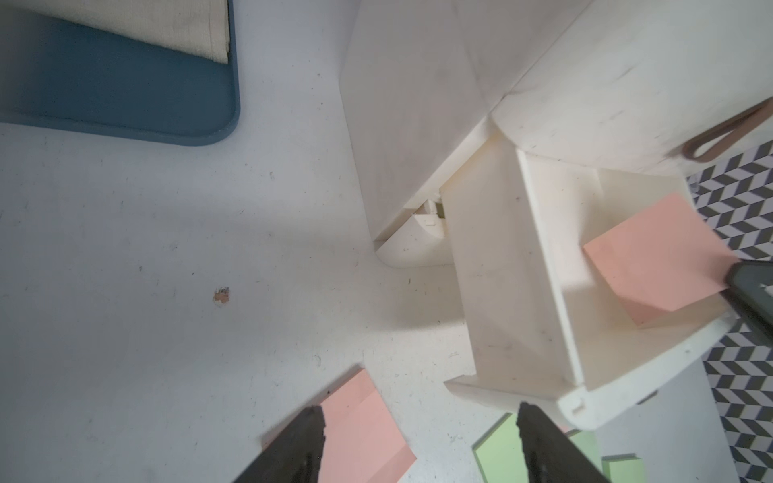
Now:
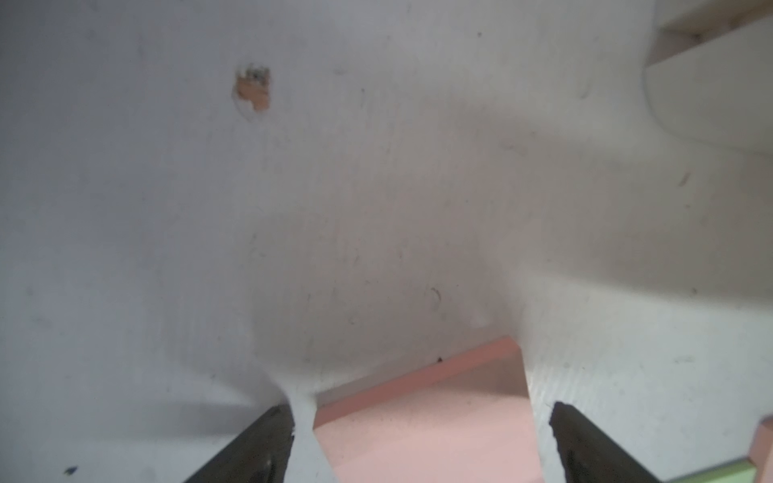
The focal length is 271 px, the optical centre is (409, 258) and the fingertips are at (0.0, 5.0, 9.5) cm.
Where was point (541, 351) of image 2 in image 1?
[380, 371]
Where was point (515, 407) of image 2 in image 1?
[373, 400]
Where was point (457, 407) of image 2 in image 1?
[342, 411]
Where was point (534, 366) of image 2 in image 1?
[379, 380]
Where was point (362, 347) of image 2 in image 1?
[284, 398]
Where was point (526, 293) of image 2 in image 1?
[361, 345]
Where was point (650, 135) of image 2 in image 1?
[388, 271]
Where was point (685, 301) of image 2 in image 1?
[437, 326]
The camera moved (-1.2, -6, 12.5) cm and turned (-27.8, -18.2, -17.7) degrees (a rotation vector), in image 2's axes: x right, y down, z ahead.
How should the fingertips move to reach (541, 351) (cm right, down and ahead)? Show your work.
Match in image 1: (380, 371)
Lens distortion: small
Without the rotation = (380, 371) rotated by (27.8, 18.2, 17.7) degrees = (455, 235)
Disparity in y = 235 - 351 = -116 px
Pixels from centre = 235 - 258 = -23 px
Depth = (focal length * move down - pixels from centre * move ahead) / disparity = (271 * (-6) - (-23) * 12.5) / (-116) = (-1626 - (-287.5)) / (-116) = -1338.5 / (-116) = 11.5 cm
Right of the camera ≈ 5.6 cm
Down from the camera ≈ 3.7 cm
Offset = (right, down, depth) - fingertips = (5.6, 3.7, 11.5) - (0.0, 5.0, 9.5) = (5.6, -1.3, 2.0) cm
If I closed now, would that point be between the fingertips? no
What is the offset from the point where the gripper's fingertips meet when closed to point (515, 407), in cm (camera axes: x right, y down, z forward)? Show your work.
Match in image 1: (373, 400)
Lens distortion: small
Without the rotation = (373, 400) rotated by (27.8, 18.2, 17.7) degrees = (442, 255)
Disparity in y = 255 - 407 = -152 px
Pixels from centre = 255 - 258 = -3 px
Depth = (focal length * move down - pixels from centre * move ahead) / disparity = (271 * (-6) - (-3) * 12.5) / (-152) = (-1626 - (-37.5)) / (-152) = -1588.5 / (-152) = 10.5 cm
Right of the camera ≈ 4.1 cm
Down from the camera ≈ 5.4 cm
Offset = (right, down, depth) - fingertips = (4.1, 5.4, 10.5) - (0.0, 5.0, 9.5) = (4.1, 0.4, 1.0) cm
If I closed now, would that point be between the fingertips? maybe
